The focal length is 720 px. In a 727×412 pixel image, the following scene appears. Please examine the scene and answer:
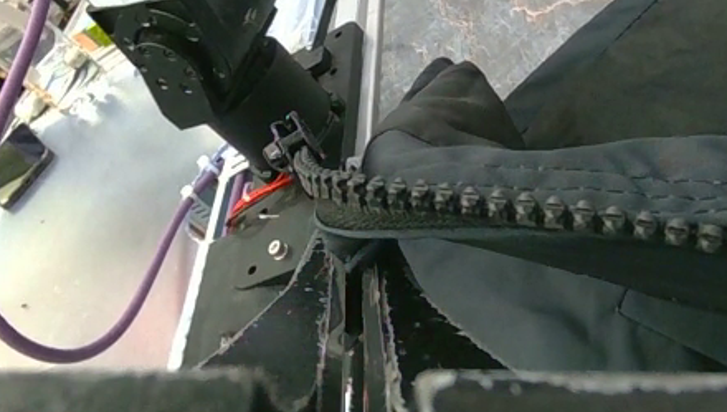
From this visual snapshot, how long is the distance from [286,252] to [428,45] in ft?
0.50

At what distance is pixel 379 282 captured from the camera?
0.11m

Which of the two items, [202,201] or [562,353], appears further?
[202,201]

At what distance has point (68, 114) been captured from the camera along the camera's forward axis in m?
0.79

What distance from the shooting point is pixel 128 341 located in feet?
1.44

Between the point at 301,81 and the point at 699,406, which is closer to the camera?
the point at 699,406

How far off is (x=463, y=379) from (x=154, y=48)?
326mm

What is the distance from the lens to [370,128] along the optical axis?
419 millimetres

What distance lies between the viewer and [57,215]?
0.64m

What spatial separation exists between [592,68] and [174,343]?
0.27 m

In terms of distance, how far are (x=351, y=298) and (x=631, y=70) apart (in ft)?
0.80

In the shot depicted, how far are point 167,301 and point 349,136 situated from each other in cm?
15.1

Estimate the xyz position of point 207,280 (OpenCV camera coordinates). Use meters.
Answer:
(-0.091, 0.043, 0.420)

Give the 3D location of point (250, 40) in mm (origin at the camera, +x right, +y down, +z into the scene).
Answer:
(-57, -83, 355)

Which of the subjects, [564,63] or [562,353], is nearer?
[562,353]

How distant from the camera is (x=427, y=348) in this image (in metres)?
0.09

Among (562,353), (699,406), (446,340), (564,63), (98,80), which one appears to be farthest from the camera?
(98,80)

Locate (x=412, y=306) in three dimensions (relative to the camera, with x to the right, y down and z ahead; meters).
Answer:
(0.007, 0.014, 0.101)

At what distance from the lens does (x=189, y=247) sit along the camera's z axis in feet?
1.52

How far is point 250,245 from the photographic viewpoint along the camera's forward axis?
0.41m

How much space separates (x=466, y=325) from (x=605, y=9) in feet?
0.56

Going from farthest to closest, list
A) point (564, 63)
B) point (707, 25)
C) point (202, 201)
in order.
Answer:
1. point (202, 201)
2. point (564, 63)
3. point (707, 25)

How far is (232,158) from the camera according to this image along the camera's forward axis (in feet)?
1.60
